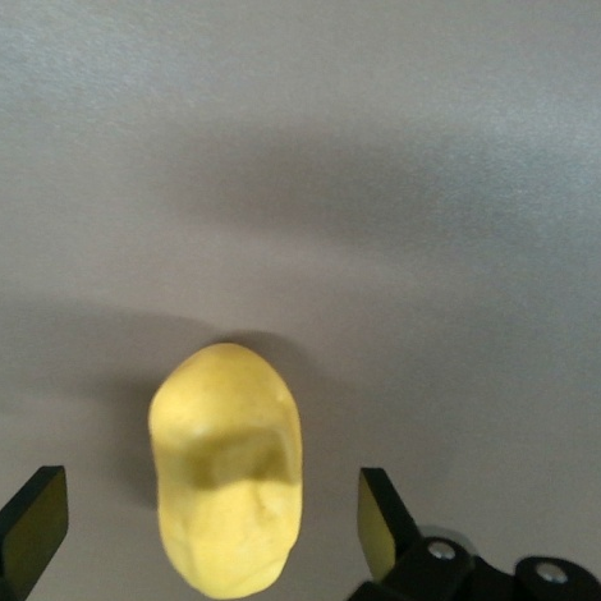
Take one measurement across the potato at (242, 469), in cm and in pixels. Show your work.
Physical size ≈ 4.5 cm
Edge pixels: (156, 478), (302, 463)
Size in pixels = sqrt((302 - 156)^2 + (478 - 463)^2) = 147 px
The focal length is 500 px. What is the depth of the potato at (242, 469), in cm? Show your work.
Depth = focal length * physical size / size in pixels = 500 * 4.5 / 147 = 15.3 cm
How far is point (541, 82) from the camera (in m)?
0.146
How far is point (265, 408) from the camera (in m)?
0.146
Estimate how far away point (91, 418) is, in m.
0.190
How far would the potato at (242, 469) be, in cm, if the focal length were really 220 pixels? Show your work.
Depth = focal length * physical size / size in pixels = 220 * 4.5 / 147 = 6.7 cm
